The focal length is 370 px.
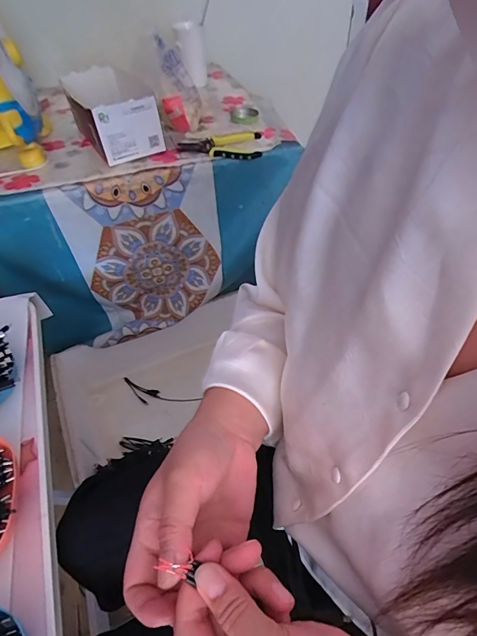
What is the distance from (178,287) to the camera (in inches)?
38.16

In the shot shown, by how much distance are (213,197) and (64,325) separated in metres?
0.48

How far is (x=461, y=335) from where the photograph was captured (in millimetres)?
178

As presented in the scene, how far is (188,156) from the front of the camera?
822 mm

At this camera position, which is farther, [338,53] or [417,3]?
[338,53]

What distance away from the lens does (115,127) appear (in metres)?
0.77

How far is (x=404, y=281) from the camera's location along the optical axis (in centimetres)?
20.0

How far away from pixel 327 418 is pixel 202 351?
882 mm

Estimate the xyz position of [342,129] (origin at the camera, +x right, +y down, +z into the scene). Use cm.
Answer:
(6.2, -10.7, 24.1)

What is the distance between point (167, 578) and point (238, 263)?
0.85m

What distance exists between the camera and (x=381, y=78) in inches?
8.95

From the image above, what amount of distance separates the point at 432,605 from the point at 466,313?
0.473 ft

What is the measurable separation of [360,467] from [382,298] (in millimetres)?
101

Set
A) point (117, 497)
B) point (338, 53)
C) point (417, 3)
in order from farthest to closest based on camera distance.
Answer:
point (338, 53)
point (117, 497)
point (417, 3)

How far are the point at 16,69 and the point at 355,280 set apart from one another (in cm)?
90.4

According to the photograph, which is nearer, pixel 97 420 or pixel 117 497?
pixel 117 497

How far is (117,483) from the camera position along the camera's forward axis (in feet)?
1.35

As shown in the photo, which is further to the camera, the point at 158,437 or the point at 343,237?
the point at 158,437

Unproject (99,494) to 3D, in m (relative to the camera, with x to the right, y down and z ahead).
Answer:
(-0.157, 0.203, 0.398)

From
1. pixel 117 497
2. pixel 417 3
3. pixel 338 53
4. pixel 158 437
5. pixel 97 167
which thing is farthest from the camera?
pixel 338 53

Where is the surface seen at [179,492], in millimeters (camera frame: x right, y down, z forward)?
(-35, 107, 213)

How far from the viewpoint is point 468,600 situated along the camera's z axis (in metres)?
0.15

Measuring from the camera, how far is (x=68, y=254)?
83.1cm
